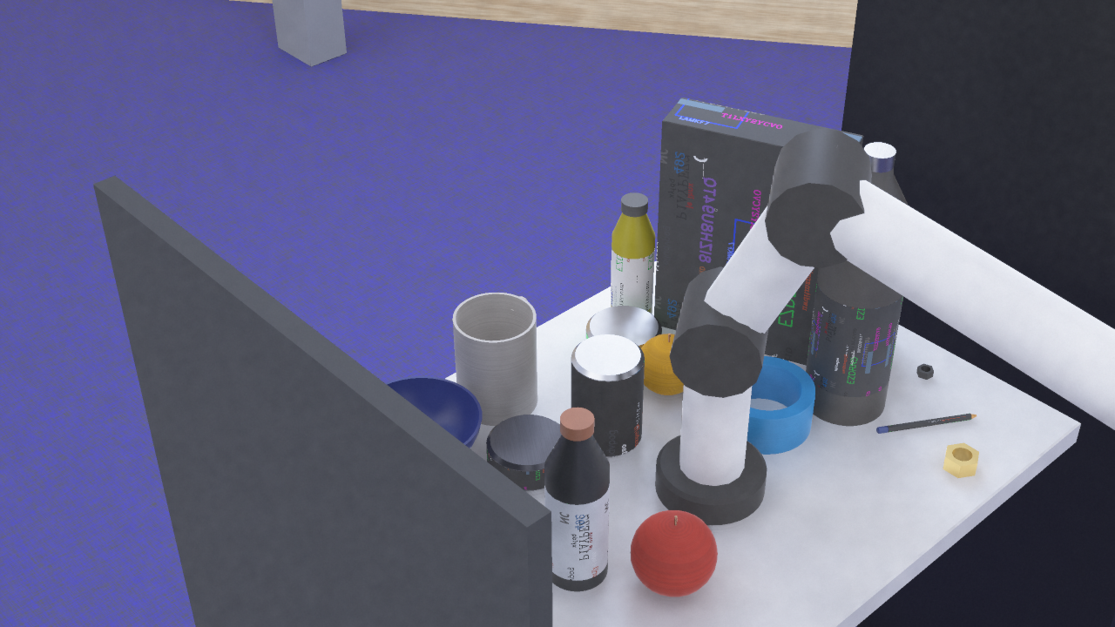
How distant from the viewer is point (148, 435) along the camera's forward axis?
2.795 metres

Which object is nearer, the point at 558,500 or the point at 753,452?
the point at 558,500

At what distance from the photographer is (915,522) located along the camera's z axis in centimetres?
142.5

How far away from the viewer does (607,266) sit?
3242mm

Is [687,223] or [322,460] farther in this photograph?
[687,223]

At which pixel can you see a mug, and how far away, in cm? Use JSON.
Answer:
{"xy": [497, 362], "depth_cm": 149.2}

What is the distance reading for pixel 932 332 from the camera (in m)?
2.001

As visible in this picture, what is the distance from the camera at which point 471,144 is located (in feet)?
12.062

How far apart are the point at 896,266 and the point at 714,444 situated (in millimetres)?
296

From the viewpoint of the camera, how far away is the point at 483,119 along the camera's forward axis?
3.777m

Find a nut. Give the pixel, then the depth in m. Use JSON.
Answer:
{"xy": [925, 371], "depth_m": 1.611}

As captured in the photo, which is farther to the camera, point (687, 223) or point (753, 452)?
point (687, 223)

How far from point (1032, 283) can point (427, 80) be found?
2970 mm

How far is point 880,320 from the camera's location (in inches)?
57.42

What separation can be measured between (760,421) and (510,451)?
0.843 ft

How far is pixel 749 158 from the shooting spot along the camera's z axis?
150.2 centimetres

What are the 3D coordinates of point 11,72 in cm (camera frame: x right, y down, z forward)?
(-150.4, -66.4, 400.4)

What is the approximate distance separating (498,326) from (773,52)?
2696 millimetres

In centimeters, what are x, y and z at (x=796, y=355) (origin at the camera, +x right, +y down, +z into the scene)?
(26.6, 4.7, 161.9)
